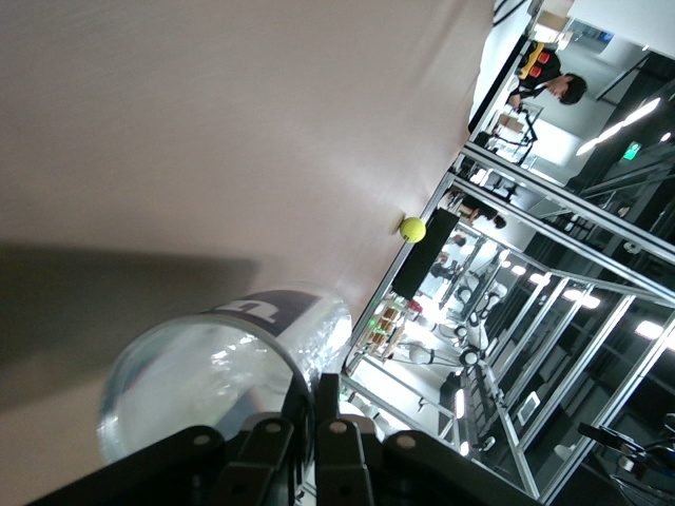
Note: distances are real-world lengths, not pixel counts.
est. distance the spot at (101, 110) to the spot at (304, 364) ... 108 mm.
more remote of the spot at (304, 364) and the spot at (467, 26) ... The spot at (467, 26).
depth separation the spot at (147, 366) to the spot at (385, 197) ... 514 mm.
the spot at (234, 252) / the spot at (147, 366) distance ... 121 mm.
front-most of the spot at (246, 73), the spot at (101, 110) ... The spot at (101, 110).
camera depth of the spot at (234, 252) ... 277 mm.
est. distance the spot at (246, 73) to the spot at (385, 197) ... 506 mm.
